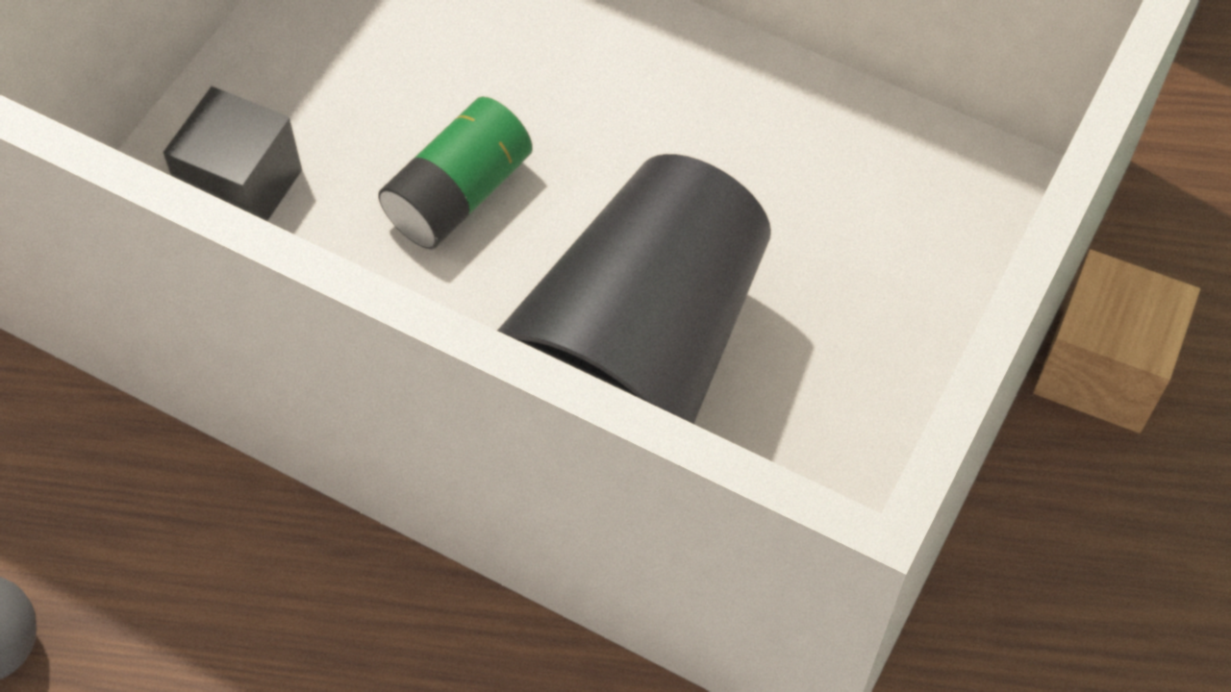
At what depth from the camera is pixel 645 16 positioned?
0.830 m

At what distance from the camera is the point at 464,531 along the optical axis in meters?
0.670

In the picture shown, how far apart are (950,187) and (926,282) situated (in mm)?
49

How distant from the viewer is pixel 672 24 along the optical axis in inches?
32.61

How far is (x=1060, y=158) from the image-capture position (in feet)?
2.600

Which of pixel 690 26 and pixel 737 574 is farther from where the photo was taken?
pixel 690 26

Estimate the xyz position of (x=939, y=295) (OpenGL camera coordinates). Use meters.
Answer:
(0.133, 0.021, -0.758)

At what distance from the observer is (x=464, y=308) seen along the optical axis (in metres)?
0.754

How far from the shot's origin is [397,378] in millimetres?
586

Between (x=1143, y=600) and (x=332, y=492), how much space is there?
1.023ft

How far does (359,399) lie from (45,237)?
12.8cm

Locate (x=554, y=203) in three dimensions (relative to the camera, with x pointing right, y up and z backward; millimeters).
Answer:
(-26, 61, -780)

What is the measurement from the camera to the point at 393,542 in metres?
0.705

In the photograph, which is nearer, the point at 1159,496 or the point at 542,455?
the point at 542,455

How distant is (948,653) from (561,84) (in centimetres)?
30.2

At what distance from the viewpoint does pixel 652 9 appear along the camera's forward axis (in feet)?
2.732

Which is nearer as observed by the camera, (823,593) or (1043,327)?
(823,593)
